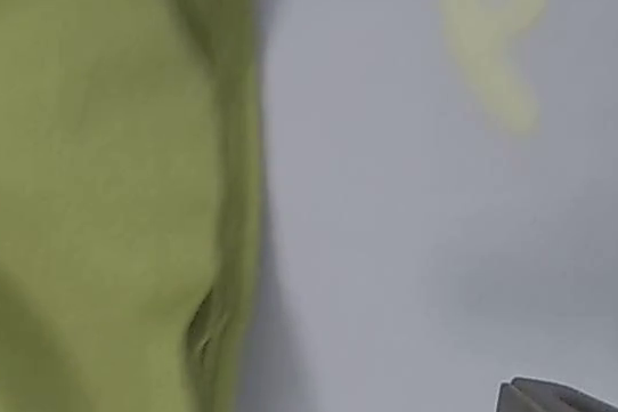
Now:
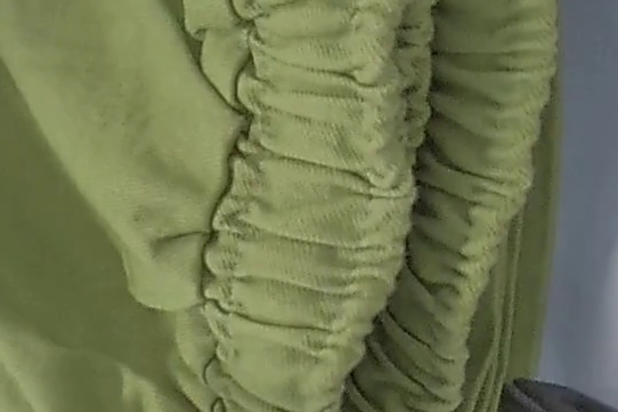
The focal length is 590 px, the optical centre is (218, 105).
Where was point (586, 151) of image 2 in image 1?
[254, 145]
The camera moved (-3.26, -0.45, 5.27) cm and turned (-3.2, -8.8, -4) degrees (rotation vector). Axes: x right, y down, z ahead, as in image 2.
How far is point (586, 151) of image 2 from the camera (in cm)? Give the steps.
Same point in image 1: (254, 145)
Lens distortion: too large to triangulate
Estimated depth ≈ 9.2 cm
